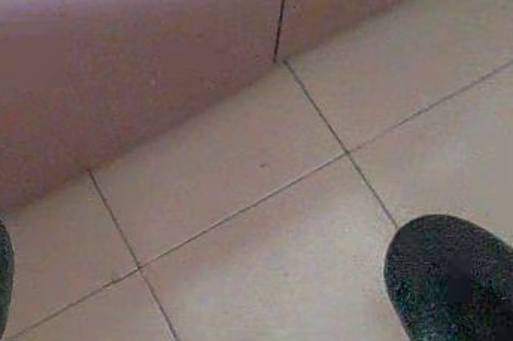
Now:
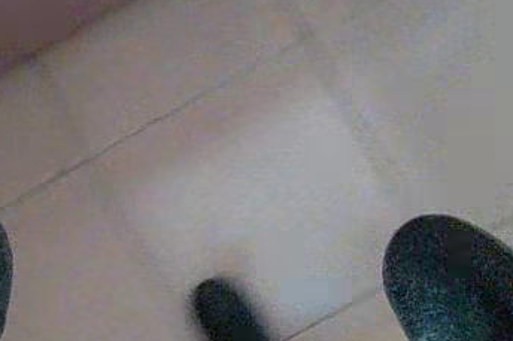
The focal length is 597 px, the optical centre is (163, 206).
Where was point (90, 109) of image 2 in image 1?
[142, 219]
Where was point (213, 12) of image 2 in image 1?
[258, 132]
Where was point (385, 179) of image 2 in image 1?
hidden
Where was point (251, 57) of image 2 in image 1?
[293, 172]
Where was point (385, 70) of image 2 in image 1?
[421, 185]
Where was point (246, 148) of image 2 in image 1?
[292, 257]
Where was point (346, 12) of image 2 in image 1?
[381, 132]
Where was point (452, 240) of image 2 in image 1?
on the gripper
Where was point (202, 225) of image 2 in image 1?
[250, 333]
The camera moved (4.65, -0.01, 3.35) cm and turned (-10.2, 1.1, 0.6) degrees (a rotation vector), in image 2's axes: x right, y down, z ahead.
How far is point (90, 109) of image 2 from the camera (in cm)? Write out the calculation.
Match in image 1: (142, 219)
Lens distortion: small
Without the rotation = (142, 219) rotated by (10.2, -1.1, -0.6) degrees = (130, 112)
Shift in x = 130 - 90 = 40 px
Pixels from centre = 130 - 163 = -33 px
Depth = (focal length * move right - pixels from centre * move ahead) / shift = (597 * 4.65 - (-33) * 3.35) / 40 = (2776.05 - (-110.55)) / 40 = 2886.6 / 40 = 72.2 cm
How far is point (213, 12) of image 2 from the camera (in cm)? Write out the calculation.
Match in image 1: (258, 132)
Lens distortion: small
Without the rotation = (258, 132) rotated by (10.2, -1.1, -0.6) degrees = (248, 20)
Shift in x = 248 - 213 = 35 px
Pixels from centre = 248 - 163 = 85 px
Depth = (focal length * move right - pixels from centre * move ahead) / shift = (597 * 4.65 - 85 * 3.35) / 35 = (2776.05 - 284.75) / 35 = 2491.3 / 35 = 71.2 cm
